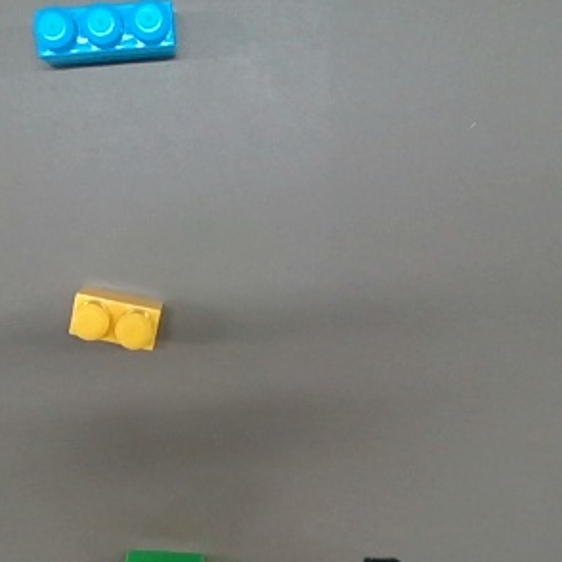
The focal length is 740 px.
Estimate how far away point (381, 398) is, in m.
0.58
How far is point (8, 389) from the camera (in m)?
0.58
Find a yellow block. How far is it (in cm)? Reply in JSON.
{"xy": [113, 318], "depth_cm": 53.2}
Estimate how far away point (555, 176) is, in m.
0.56
